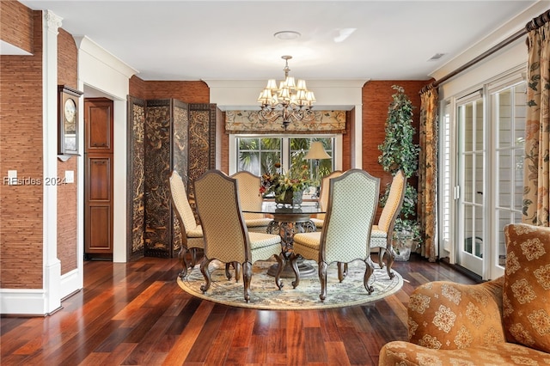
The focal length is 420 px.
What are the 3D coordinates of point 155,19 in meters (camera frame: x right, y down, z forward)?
(-1.05, -1.45, 3.71)

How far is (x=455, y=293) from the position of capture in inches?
71.1

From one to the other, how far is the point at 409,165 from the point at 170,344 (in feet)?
13.7

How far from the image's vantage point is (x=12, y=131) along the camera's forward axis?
3494mm

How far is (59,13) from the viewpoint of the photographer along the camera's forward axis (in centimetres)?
358

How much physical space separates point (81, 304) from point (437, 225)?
4.38 m

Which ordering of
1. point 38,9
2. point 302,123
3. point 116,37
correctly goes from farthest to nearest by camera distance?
point 302,123 > point 116,37 > point 38,9

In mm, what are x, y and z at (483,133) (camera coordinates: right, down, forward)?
(2227, -528, 4480)

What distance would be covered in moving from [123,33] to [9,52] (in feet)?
3.50

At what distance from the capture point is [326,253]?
3705mm

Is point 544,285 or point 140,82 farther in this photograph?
point 140,82

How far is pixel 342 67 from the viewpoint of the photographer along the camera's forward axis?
5.40 meters

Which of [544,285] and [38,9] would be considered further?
[38,9]

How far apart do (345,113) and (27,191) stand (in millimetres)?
4651

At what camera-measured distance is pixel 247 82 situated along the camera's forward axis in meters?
6.18

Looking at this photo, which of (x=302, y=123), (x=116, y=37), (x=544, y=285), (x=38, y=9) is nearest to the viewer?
(x=544, y=285)

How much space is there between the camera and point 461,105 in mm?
5059

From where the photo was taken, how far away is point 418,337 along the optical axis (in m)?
1.74

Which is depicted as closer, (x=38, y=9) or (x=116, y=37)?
(x=38, y=9)

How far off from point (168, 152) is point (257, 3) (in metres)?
2.91

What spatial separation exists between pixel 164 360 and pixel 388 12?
3.16 meters

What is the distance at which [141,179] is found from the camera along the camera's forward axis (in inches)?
228

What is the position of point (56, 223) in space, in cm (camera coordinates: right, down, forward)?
(-192, 36, 367)
